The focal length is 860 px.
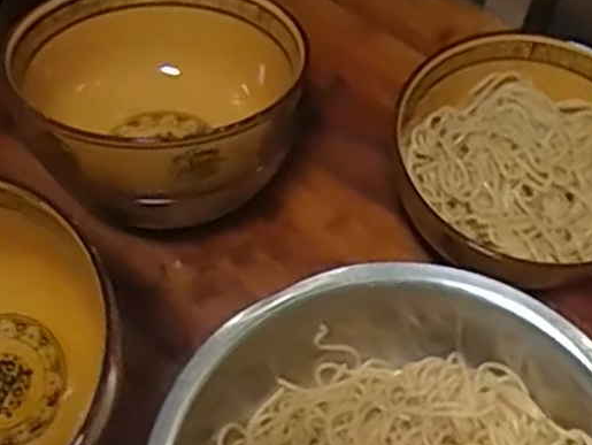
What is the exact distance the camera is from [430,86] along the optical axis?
65.3cm

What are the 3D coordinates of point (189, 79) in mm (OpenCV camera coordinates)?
(-80, -105, 658)

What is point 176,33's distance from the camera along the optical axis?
25.75 inches

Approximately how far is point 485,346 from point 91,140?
300 mm

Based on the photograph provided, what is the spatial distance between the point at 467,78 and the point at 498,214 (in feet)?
0.397

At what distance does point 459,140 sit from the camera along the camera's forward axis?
63.3 centimetres

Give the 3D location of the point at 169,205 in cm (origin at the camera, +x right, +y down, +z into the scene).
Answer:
(-8.3, -1.1, 56.9)

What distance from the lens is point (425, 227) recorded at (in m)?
0.605

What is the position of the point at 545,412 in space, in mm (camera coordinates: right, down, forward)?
(166, 126, 561)

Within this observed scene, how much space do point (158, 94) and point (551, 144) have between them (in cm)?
28.8

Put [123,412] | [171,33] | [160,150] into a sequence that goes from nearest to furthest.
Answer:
1. [160,150]
2. [123,412]
3. [171,33]

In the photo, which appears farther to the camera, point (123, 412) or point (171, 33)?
point (171, 33)

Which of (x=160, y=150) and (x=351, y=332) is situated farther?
(x=351, y=332)

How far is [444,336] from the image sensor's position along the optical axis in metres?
0.607

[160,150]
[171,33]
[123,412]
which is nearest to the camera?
[160,150]

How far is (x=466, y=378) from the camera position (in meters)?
0.550

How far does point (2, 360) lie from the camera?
1.645ft

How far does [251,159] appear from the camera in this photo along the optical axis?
1.843 ft

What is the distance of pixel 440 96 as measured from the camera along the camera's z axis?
67.1cm

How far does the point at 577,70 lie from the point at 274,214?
0.251 metres

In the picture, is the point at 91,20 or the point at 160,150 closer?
the point at 160,150

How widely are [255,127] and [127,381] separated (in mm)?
204

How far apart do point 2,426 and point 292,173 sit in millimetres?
307
